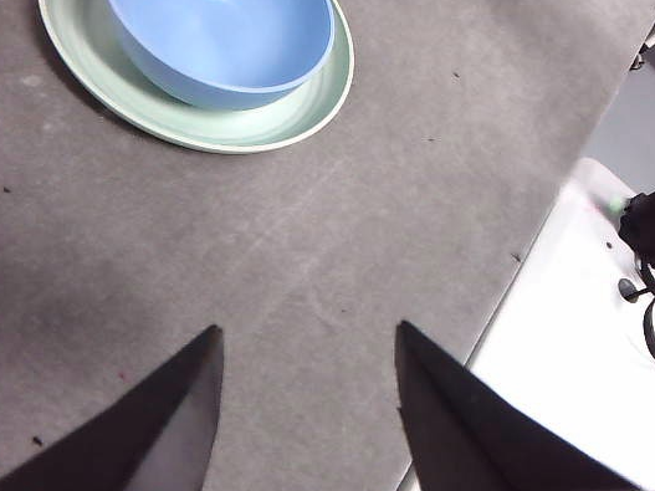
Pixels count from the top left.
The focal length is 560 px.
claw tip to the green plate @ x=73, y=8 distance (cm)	29.5
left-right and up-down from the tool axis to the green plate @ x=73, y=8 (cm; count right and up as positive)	[-14.2, 6.2]
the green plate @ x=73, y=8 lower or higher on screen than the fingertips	higher
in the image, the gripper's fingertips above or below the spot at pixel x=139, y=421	above
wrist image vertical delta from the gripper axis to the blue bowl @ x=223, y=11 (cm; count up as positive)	5.9
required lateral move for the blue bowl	left
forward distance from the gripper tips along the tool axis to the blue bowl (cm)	30.9
